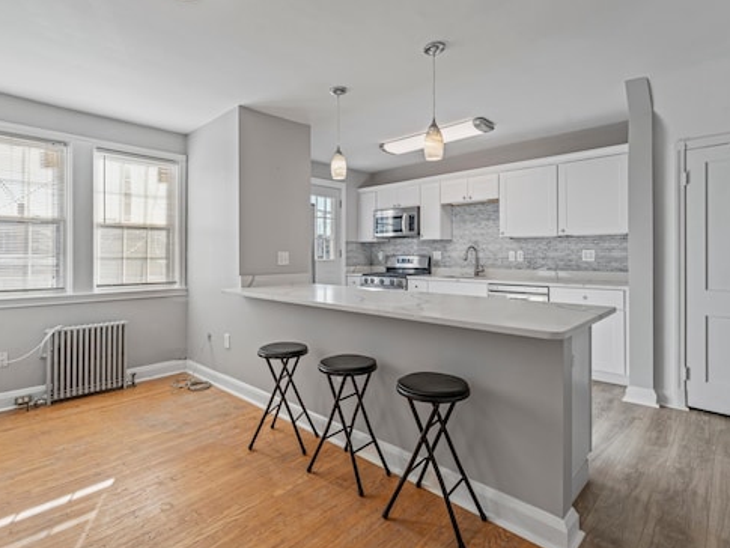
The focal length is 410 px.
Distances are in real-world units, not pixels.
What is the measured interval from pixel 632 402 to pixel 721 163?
195 cm

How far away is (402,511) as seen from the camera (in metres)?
2.10

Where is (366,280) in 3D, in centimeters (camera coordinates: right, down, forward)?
(-1, 9, 592)

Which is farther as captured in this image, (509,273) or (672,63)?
(509,273)

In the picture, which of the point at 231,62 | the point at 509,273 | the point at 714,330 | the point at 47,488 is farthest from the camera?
the point at 509,273

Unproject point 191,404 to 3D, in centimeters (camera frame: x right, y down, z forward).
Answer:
(-147, 109, 339)

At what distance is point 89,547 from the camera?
1.74 m

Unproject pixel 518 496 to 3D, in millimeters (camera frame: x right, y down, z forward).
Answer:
(695, 1022, 2017)

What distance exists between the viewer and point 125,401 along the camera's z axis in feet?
11.2

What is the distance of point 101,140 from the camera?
3.59m

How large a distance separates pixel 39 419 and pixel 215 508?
78.2 inches

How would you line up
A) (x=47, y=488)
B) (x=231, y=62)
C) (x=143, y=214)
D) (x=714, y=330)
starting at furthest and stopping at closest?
(x=143, y=214) > (x=714, y=330) > (x=231, y=62) > (x=47, y=488)

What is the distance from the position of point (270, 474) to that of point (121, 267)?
2639 millimetres

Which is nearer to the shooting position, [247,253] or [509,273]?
[247,253]

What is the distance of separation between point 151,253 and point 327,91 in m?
2.41

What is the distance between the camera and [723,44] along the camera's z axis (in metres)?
2.80

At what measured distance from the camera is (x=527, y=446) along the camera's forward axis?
199 cm

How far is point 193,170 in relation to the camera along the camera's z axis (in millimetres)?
4119

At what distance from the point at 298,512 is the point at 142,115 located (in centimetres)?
351

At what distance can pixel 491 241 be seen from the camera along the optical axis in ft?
17.9

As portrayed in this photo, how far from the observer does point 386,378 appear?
2.52 meters

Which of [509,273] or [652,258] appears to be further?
[509,273]

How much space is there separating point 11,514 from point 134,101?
2.97 meters
